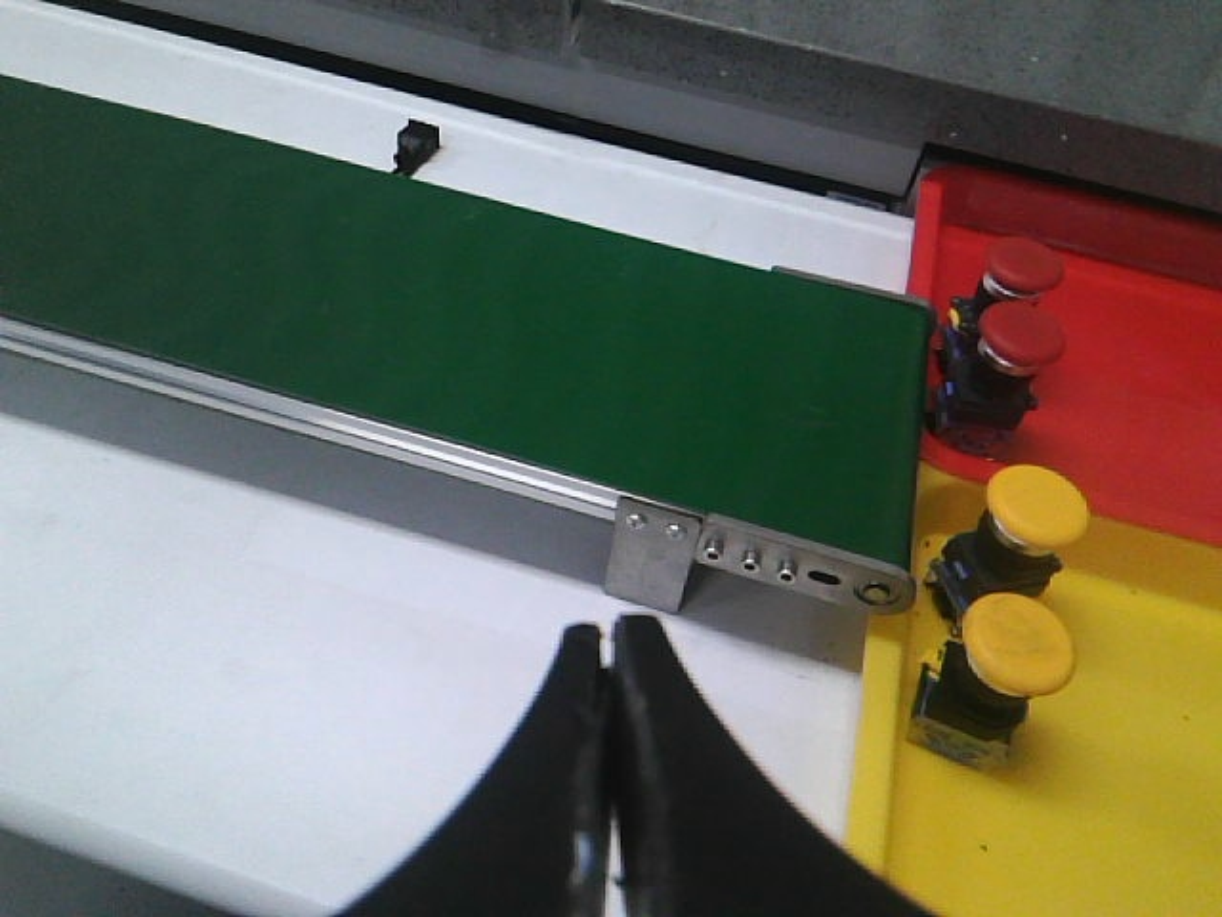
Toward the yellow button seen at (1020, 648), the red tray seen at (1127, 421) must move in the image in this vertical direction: down.
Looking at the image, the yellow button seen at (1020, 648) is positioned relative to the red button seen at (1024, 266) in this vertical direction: down.
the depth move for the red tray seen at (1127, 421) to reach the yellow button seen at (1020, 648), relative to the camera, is closer
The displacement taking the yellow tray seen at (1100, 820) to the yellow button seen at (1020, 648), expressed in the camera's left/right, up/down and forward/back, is 0.047 meters to the left, 0.073 meters up and 0.039 meters back.
